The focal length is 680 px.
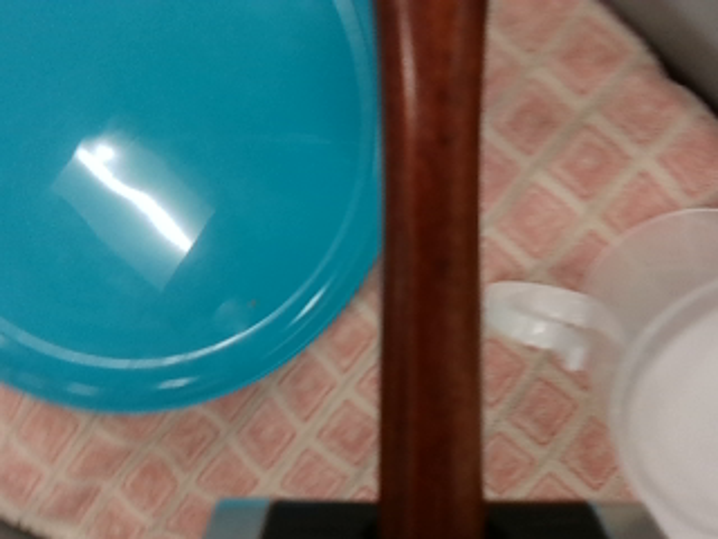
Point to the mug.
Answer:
[663,371]

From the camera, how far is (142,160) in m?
0.21

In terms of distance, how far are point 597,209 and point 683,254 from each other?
3.8 centimetres

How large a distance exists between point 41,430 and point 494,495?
156 millimetres

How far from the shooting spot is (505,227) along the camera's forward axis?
214mm

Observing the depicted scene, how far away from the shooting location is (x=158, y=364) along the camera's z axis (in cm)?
22.6

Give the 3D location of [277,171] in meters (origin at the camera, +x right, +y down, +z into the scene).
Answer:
(-0.029, -0.030, 0.213)

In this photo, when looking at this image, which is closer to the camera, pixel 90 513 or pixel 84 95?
pixel 84 95

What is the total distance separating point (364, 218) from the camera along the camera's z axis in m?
0.21

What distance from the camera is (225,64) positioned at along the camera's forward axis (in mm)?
207

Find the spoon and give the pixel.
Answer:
(429, 270)

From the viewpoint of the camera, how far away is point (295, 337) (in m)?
0.22

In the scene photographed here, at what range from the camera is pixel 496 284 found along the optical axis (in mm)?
206

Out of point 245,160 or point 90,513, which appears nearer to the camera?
point 245,160

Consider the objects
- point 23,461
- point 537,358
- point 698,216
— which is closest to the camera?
point 698,216

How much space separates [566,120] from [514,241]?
0.04 meters

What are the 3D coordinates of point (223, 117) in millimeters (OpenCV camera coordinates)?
(-45, -46, 210)

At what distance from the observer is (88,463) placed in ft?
0.79

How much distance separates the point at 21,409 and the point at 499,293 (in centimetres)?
16.8
